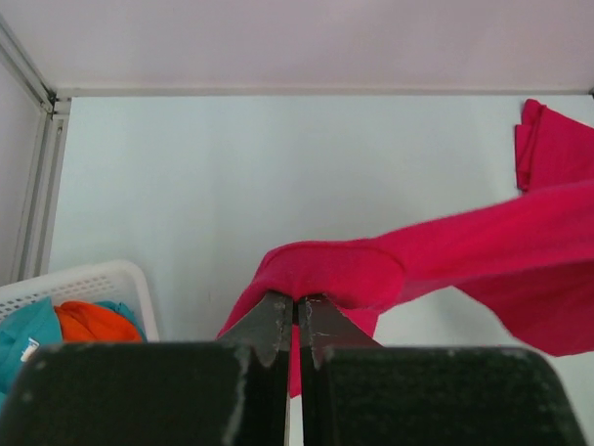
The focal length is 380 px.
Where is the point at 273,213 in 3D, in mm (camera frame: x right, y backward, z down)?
(-41, -661, -16)

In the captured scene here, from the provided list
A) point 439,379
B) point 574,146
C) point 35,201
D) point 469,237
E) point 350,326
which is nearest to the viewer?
point 439,379

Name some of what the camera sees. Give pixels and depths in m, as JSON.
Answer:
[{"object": "cloth", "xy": [445, 256], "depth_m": 0.122}]

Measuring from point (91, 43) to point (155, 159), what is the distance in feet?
0.689

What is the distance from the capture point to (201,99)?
73.8 centimetres

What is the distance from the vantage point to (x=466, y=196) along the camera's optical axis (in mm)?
716

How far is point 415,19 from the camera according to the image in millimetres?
651

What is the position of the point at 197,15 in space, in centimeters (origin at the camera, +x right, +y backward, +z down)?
(-15.6, -60.4, -32.7)

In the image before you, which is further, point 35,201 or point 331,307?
point 35,201

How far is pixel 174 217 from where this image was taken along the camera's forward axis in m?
0.639

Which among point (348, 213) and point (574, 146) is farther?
point (574, 146)

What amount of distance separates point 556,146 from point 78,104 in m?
0.929

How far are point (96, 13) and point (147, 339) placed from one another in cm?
49.2

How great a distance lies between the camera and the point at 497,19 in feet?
2.193

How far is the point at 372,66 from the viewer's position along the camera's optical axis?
0.744 meters

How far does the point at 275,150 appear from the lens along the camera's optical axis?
2.328 feet

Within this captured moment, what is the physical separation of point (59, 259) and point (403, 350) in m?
0.679

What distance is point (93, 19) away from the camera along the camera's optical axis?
1.951ft
